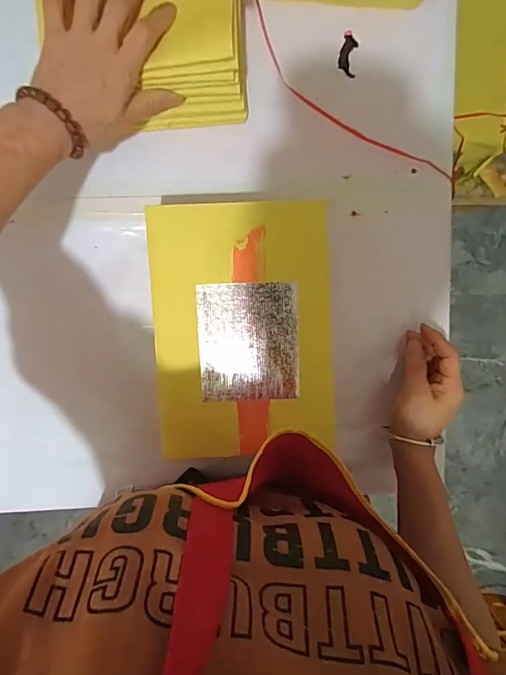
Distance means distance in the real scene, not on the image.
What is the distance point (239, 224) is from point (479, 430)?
1418 millimetres

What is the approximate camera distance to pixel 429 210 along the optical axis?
0.446 meters

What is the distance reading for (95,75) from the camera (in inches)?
12.93

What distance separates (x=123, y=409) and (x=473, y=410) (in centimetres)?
134.0

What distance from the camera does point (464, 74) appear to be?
3.351 ft

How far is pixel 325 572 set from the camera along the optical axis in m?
0.221

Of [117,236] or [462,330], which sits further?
[462,330]

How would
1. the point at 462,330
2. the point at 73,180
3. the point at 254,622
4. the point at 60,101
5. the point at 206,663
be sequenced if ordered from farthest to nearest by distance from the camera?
the point at 462,330 > the point at 73,180 > the point at 60,101 > the point at 254,622 > the point at 206,663

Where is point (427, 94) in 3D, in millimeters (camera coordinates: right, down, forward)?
(175, -245, 435)

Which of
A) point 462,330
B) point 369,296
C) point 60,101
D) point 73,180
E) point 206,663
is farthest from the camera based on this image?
point 462,330

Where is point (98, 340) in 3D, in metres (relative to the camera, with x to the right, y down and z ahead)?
(-0.164, 0.002, 0.455)

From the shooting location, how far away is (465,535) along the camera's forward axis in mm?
1515

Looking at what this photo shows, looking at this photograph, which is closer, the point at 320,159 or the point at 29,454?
the point at 320,159

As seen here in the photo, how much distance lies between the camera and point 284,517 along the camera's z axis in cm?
25.7

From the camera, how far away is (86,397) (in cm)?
45.5

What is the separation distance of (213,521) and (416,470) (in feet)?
0.839

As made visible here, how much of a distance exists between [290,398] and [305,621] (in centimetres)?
20.4

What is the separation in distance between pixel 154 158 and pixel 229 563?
36.9 centimetres

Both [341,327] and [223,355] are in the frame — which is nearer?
[223,355]

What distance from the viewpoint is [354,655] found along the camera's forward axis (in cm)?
19.3

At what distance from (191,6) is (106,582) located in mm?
408

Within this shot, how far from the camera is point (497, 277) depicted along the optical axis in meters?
1.418

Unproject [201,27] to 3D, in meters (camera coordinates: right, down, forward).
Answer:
(-0.042, -0.252, 0.346)
